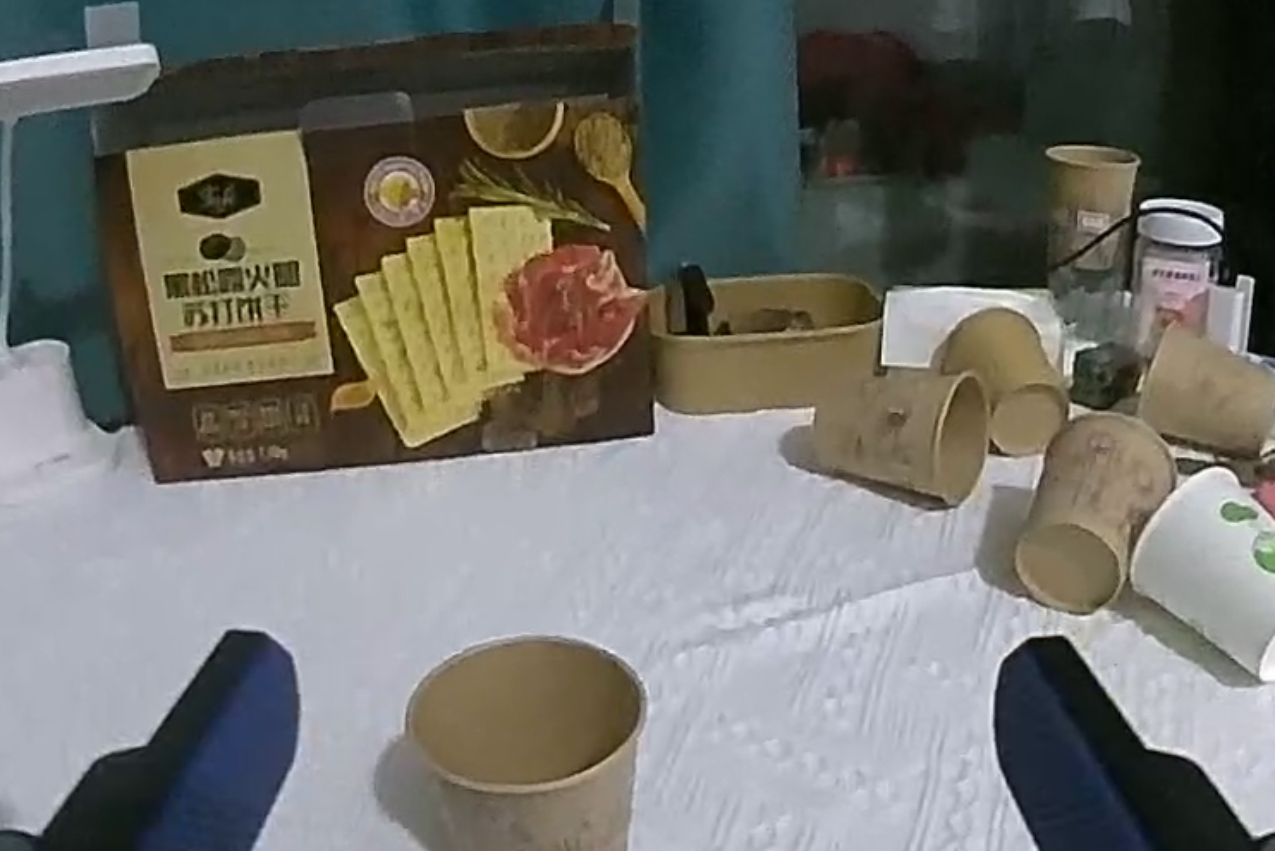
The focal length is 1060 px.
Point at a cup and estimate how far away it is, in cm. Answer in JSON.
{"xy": [523, 729], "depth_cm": 34.2}
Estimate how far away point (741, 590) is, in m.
0.512
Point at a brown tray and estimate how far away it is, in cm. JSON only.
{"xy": [713, 373], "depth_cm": 69.7}
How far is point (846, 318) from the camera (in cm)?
76.3
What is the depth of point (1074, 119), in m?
1.447
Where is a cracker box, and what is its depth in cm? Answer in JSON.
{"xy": [380, 250], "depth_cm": 61.0}
